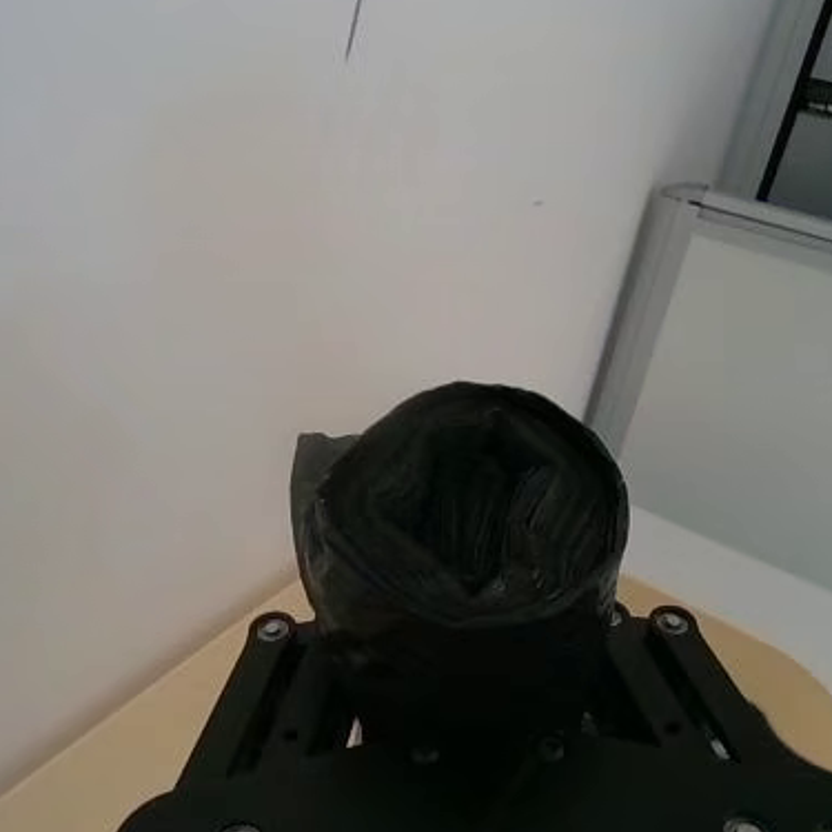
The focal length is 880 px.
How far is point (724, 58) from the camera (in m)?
0.67
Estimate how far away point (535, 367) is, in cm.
58.1
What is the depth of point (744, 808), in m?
0.12
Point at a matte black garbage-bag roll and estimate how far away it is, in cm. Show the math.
Position in the image: (462, 529)
Opposite edges: (444, 387), (487, 738)
Apparent span = sqrt((487 - 444)^2 + (738 - 387)^2) = 354 px
True span: about 5.5 cm
Distance from the camera = focal length * true span / apparent span = 880 * 5.5 / 354 = 13.7 cm
